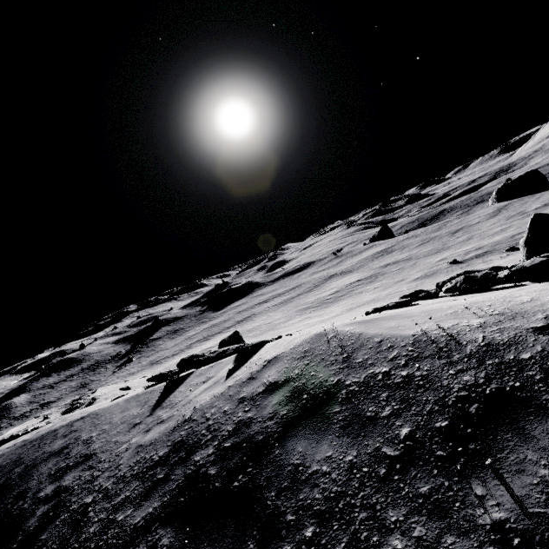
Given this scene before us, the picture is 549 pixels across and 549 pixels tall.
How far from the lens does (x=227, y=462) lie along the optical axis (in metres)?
3.97

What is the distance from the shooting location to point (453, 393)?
3034 mm

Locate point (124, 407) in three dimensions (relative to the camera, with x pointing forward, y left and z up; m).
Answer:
(9.59, 5.17, -4.63)

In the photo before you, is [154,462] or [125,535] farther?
[154,462]

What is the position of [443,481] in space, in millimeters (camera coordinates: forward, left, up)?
(2349, -1439, -1769)

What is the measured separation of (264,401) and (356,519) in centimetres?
253

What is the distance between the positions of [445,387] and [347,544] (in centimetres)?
184

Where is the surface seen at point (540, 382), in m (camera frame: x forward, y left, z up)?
(2.64, -2.54, -1.04)

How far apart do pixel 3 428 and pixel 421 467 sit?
3933 inches

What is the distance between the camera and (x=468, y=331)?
12.3 ft

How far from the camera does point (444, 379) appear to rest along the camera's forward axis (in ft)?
10.7

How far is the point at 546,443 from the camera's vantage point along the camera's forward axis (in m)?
2.20

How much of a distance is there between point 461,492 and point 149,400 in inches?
363

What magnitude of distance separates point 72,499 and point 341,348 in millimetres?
6199

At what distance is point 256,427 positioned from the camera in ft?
14.1

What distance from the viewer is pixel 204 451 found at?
4.48 meters

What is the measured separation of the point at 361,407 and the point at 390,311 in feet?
12.5

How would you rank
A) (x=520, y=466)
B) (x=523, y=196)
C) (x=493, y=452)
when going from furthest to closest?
(x=523, y=196)
(x=493, y=452)
(x=520, y=466)

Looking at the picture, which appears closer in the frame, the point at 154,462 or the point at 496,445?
the point at 496,445

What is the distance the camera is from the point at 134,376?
2468 inches

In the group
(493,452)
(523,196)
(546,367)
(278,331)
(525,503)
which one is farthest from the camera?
(523,196)

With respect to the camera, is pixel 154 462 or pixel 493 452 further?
pixel 154 462

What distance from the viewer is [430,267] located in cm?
4285
